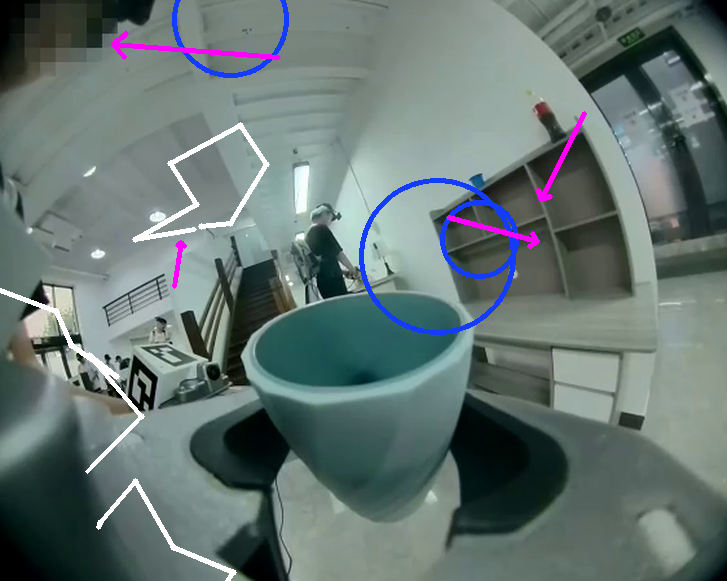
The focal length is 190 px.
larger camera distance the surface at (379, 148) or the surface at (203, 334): The surface at (203, 334)
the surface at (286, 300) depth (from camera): 2.6 meters
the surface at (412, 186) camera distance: 1.4 meters
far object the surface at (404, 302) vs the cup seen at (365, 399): The surface at (404, 302)
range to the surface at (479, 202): 0.8 meters
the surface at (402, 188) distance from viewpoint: 1.5 meters
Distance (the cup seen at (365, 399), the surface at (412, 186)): 1.6 meters
